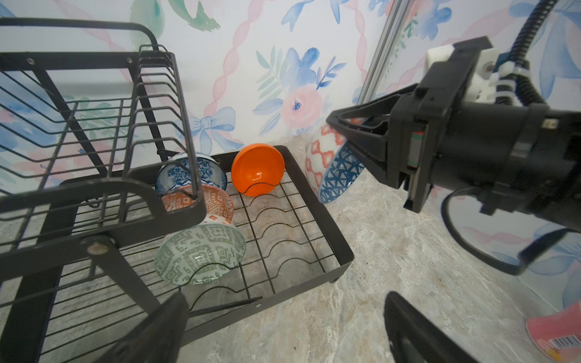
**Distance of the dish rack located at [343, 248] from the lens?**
13.0 in

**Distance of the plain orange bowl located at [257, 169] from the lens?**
17.1 in

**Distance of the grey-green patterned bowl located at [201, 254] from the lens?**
13.0 in

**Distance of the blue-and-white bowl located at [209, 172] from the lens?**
14.3 in

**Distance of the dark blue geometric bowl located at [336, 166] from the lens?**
8.1 in

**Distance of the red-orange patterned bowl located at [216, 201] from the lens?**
12.5 in

